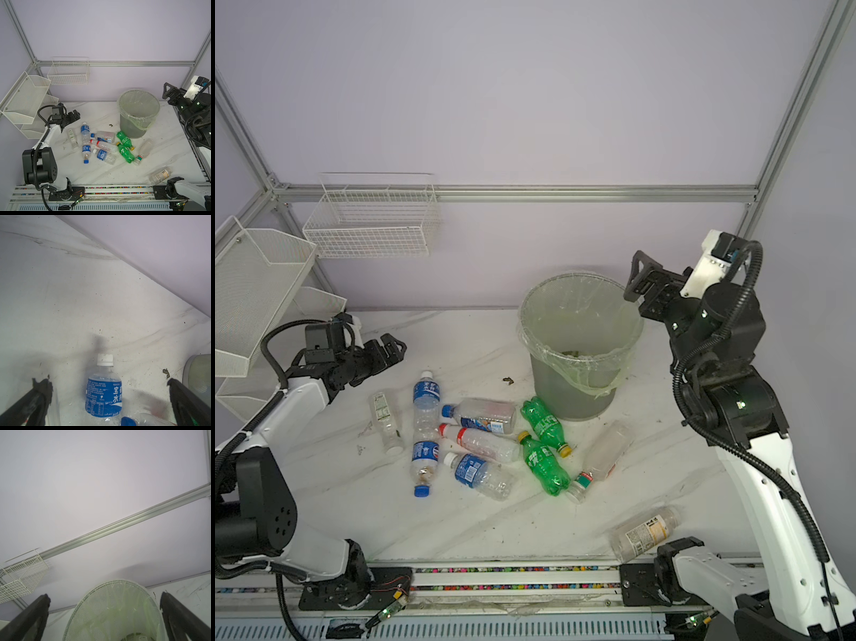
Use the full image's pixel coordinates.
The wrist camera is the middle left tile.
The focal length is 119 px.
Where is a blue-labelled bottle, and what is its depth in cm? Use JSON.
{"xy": [104, 395], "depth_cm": 18.6}
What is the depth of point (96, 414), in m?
0.181
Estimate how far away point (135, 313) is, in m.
0.336
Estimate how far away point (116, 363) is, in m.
0.273
